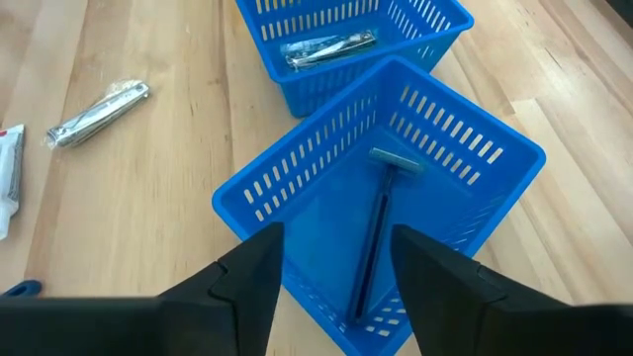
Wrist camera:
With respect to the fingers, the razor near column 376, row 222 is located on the right.
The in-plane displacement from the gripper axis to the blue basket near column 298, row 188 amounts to 0.8 in left and 1.0 in down.
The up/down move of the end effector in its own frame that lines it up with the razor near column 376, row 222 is 1.8 in down.
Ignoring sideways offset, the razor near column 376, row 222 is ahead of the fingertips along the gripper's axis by 3.6 in.
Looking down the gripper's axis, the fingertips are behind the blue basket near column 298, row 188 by 4.1 in.
